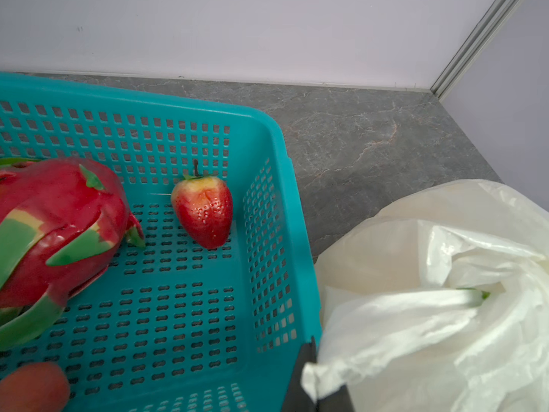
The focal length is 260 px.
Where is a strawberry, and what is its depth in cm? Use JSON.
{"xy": [203, 211], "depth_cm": 26.5}
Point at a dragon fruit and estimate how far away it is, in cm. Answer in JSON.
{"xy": [33, 232], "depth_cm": 16.6}
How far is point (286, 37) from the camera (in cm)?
46.1
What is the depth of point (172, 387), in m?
0.221
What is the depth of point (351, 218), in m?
0.386
